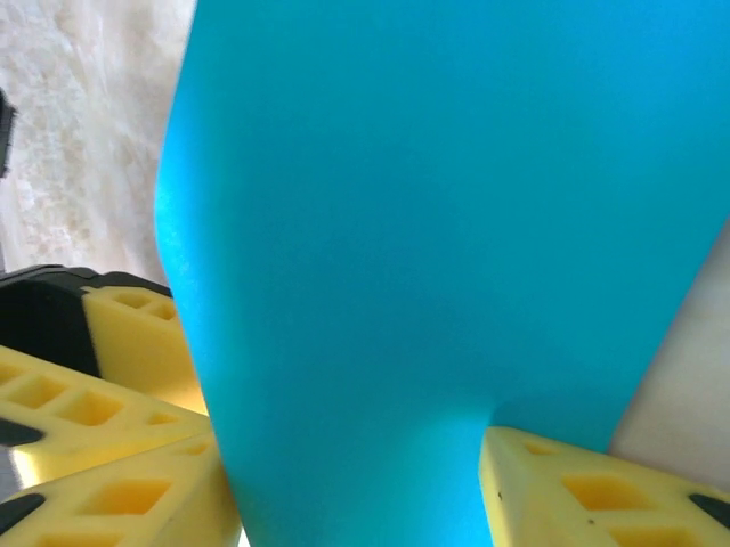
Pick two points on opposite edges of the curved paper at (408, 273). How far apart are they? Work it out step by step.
Actual size ≈ 7.9 cm
Endpoints: (167, 273), (697, 273)
Apparent size = 697 - 167 = 530 px
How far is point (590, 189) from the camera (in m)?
0.07
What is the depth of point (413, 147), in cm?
7.3
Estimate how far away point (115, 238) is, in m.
0.22
